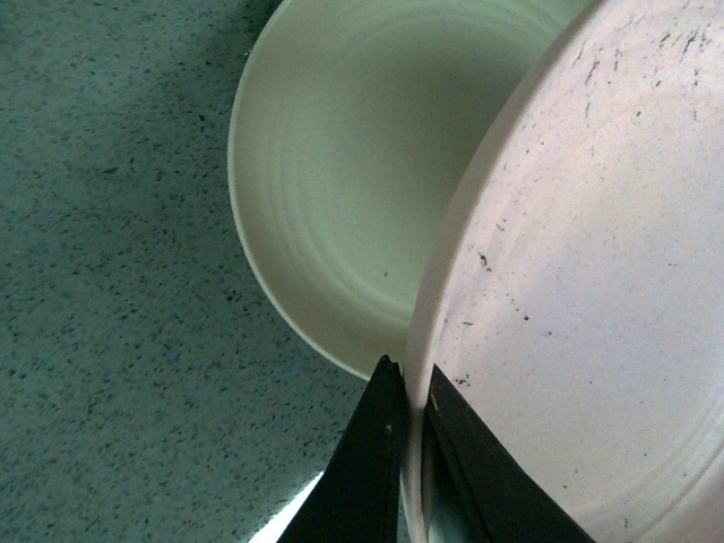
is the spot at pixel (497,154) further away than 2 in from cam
yes
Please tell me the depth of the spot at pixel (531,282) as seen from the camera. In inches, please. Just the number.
4.7
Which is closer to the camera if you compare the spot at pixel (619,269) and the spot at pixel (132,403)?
spot at pixel (619,269)
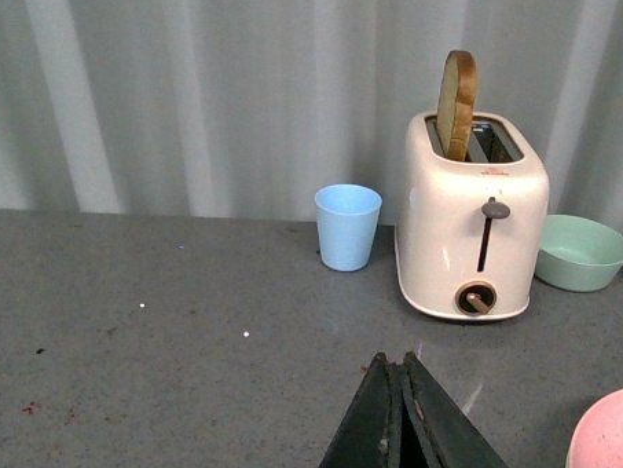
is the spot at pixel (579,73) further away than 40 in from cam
no
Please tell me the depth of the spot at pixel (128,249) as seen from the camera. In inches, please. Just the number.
27.7
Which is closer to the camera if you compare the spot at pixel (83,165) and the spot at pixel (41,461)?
spot at pixel (41,461)
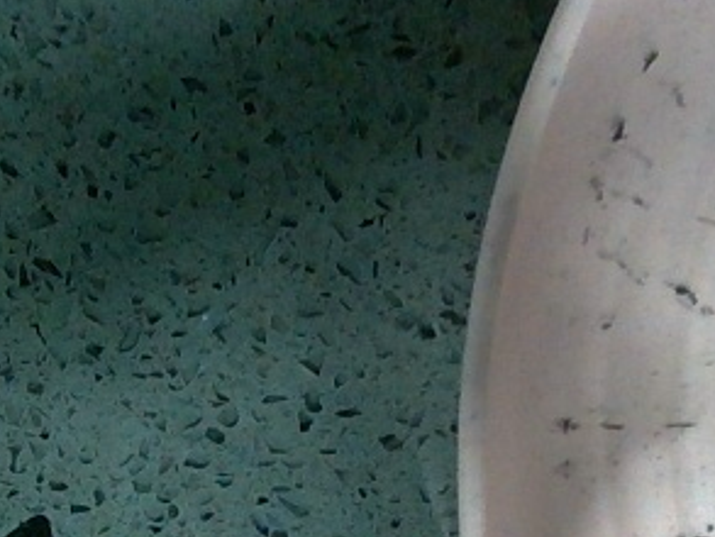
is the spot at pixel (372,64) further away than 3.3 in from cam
yes
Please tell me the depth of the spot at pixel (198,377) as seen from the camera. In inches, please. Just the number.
4.8
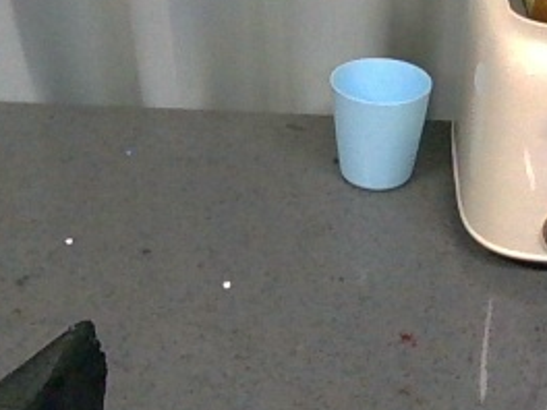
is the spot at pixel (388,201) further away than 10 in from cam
yes
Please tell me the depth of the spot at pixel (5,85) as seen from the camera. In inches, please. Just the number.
31.2
